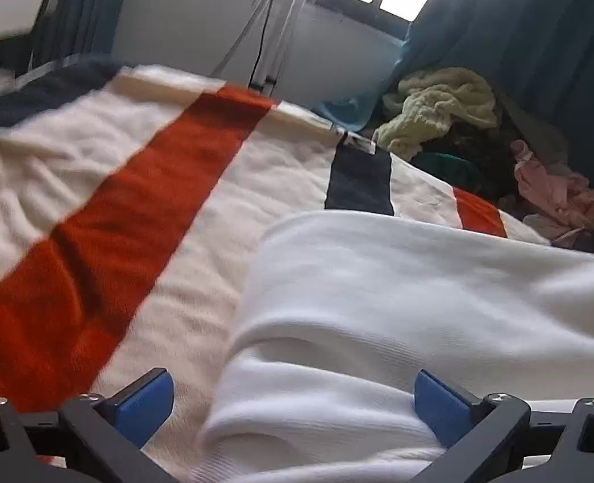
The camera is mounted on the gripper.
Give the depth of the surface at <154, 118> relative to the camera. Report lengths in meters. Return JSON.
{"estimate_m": 0.47}
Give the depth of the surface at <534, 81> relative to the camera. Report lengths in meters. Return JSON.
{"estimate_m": 1.49}
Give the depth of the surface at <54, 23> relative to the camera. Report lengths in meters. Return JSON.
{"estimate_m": 1.40}
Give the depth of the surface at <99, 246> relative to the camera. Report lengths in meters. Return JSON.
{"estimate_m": 0.26}
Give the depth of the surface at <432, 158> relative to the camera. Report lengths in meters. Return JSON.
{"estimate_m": 1.26}
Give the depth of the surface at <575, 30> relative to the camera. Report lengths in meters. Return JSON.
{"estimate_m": 1.36}
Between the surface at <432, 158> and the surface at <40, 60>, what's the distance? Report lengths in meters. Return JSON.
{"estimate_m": 1.61}
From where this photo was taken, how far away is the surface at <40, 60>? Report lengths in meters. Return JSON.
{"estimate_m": 1.46}
